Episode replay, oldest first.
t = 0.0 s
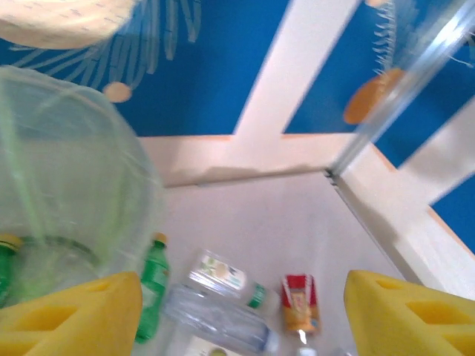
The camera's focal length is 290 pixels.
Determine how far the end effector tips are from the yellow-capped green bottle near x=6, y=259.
43.7 centimeters
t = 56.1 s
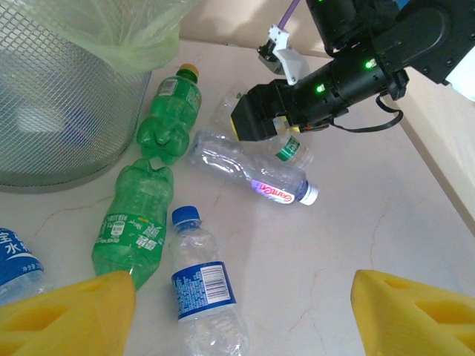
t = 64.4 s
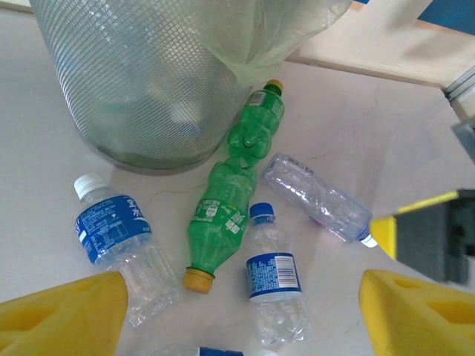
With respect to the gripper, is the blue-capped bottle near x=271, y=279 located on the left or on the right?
Right
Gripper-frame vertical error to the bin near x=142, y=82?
Up: 4.0 centimeters
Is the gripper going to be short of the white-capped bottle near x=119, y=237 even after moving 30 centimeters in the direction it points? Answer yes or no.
No
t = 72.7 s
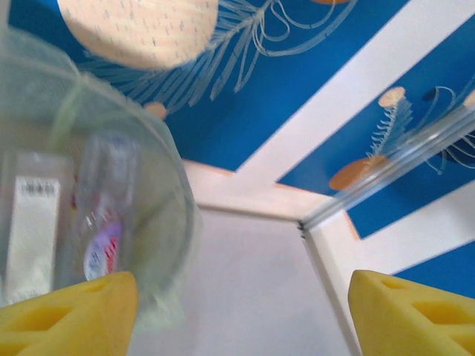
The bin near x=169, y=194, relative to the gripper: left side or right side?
Left
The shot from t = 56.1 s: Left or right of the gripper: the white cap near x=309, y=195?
Right
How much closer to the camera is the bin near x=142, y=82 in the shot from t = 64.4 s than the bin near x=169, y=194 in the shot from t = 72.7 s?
6.0 centimeters
